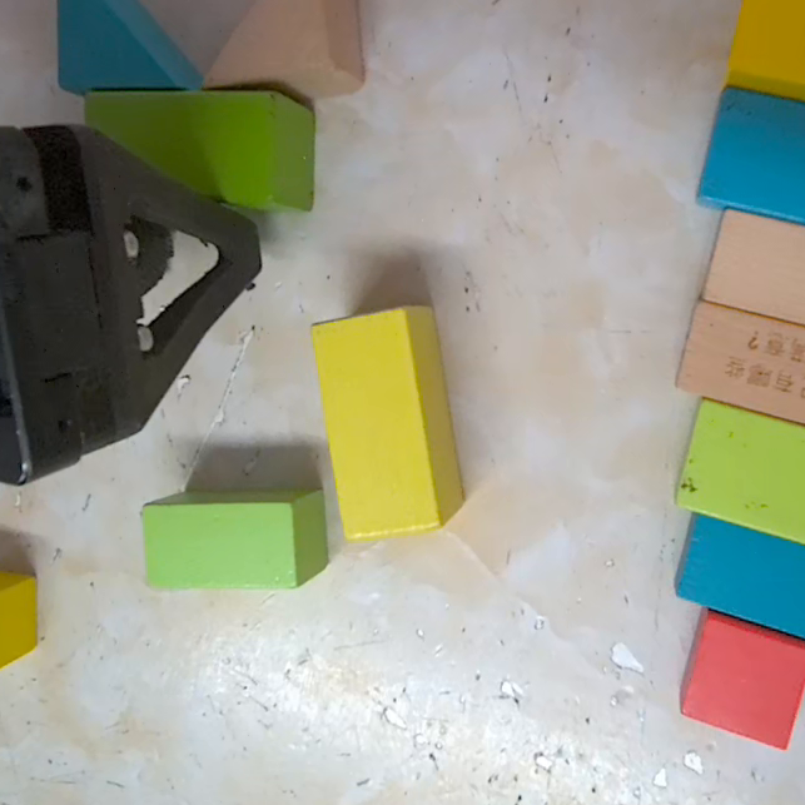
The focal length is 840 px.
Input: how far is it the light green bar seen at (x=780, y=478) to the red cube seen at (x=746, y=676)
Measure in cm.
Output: approximately 5.4 cm
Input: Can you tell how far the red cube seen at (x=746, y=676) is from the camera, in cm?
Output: approximately 23.9 cm
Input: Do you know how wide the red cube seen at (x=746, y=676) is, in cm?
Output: approximately 3.2 cm
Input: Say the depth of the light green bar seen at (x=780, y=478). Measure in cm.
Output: approximately 23.4 cm
